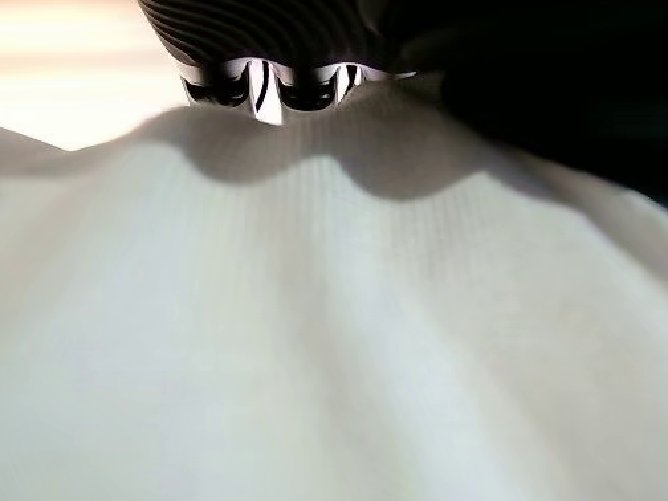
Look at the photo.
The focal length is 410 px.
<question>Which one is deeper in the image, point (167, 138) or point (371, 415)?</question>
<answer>Point (167, 138)</answer>
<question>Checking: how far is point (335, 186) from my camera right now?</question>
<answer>7.1 cm</answer>
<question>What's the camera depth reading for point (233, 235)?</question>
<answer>6.8 cm</answer>
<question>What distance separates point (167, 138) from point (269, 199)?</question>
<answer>2.5 cm</answer>
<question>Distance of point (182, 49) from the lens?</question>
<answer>8.0 cm</answer>
